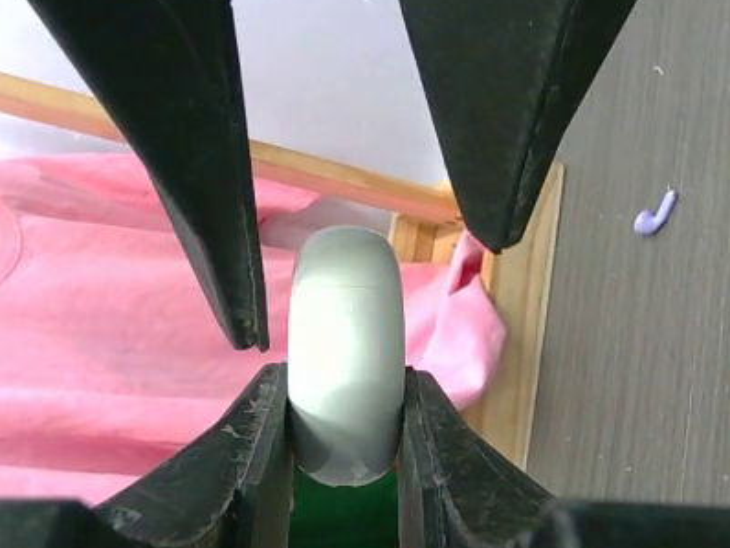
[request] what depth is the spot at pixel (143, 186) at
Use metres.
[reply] Estimated at 0.660 metres.
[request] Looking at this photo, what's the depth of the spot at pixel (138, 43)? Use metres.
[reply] Estimated at 0.088 metres.
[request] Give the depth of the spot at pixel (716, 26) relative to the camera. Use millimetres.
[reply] Maybe 438 millimetres.
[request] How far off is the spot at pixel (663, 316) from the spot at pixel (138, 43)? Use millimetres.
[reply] About 395 millimetres apart.
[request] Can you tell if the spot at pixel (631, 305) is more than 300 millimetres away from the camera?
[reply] yes
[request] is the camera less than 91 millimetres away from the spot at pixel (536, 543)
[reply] yes
